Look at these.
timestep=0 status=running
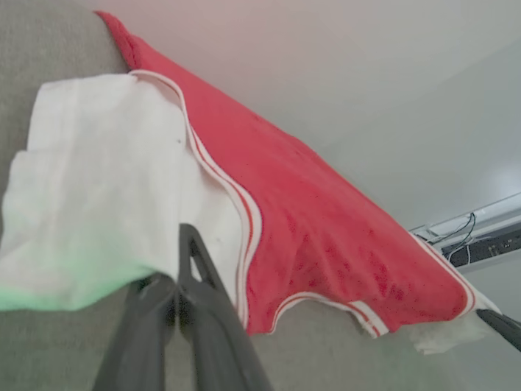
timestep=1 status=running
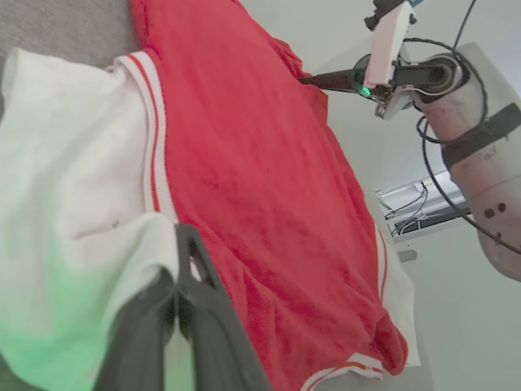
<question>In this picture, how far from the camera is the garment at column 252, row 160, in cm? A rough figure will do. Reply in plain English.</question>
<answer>That's 21cm.</answer>
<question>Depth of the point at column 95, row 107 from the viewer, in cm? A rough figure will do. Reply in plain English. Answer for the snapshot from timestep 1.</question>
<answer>Roughly 12cm from the viewpoint.</answer>
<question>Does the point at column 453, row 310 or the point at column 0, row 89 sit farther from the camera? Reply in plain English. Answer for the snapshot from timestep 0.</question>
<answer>The point at column 453, row 310, I'd say.</answer>
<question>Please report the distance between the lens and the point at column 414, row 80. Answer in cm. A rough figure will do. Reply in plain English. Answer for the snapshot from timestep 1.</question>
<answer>The point at column 414, row 80 sits about 37cm away.</answer>
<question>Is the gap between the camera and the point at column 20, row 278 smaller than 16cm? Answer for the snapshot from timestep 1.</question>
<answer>yes</answer>
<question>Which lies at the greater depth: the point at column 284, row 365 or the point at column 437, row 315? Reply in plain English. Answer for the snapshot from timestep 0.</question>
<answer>I'd go with the point at column 437, row 315.</answer>
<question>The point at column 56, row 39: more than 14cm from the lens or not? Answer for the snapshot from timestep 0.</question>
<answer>yes</answer>
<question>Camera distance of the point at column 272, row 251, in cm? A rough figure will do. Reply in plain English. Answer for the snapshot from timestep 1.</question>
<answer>Depth: 21cm.</answer>
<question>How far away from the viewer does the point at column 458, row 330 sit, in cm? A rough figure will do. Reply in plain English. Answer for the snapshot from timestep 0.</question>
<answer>About 39cm from the camera.</answer>
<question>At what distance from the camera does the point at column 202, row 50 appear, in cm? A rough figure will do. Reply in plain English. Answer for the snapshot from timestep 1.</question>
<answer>Roughly 20cm from the viewpoint.</answer>
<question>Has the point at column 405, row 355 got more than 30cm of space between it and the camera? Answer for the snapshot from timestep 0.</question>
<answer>yes</answer>
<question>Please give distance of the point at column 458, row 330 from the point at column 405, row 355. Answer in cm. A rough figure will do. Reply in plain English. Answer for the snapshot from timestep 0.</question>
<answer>~5cm</answer>
